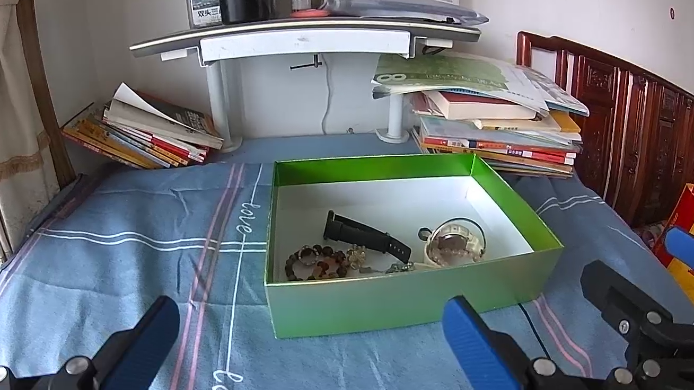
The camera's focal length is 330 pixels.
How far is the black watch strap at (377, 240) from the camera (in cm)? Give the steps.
Physical size ≈ 9.9 cm
Edges: (326, 224), (411, 251)
Apparent size = √((411 - 326)² + (251 - 224)²) = 89 px
Depth = focal length × physical size / apparent size = 330 × 9.9 / 89 = 36.7 cm
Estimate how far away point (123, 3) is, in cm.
51.4
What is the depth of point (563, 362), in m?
0.211
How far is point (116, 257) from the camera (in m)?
0.368
